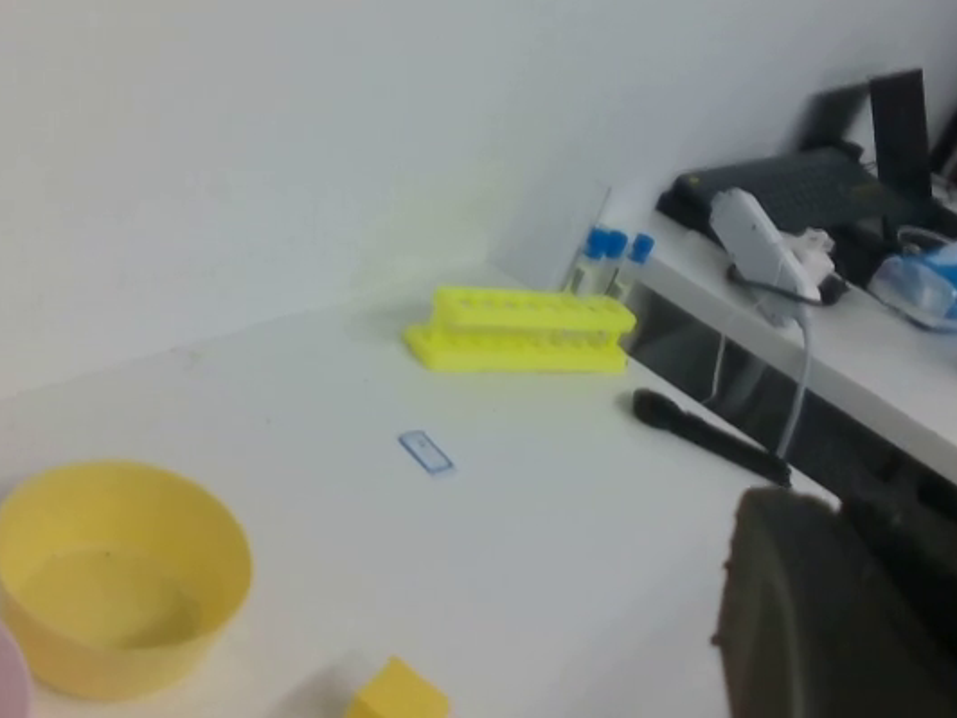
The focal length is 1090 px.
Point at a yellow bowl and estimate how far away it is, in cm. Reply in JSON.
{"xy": [121, 564], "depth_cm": 55.5}
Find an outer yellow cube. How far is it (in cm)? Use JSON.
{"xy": [396, 691], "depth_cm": 50.6}
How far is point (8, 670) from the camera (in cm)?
45.1
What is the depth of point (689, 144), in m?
1.143
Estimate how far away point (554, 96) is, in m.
0.901
